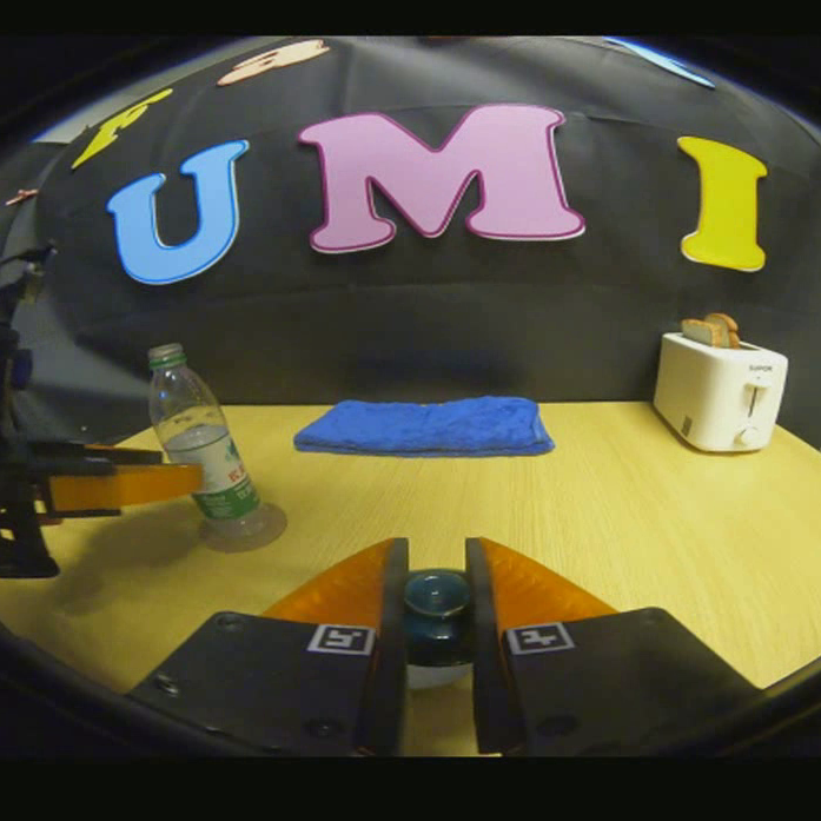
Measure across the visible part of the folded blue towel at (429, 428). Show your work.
True span ≈ 35.7 cm
Opposite edges: (298, 432), (543, 425)
Apparent span = √((543 − 298)² + (432 − 425)²) = 245 px
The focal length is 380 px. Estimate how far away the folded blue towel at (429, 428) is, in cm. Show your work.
Distance from the camera = focal length × true span ÷ apparent span = 380 × 35.7 ÷ 245 = 55.4 cm
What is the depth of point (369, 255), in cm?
52.3
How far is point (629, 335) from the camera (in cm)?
54.7
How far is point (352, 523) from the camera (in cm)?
36.3
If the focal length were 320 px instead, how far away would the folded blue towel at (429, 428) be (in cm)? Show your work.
Distance from the camera = focal length × true span ÷ apparent span = 320 × 35.7 ÷ 245 = 46.6 cm
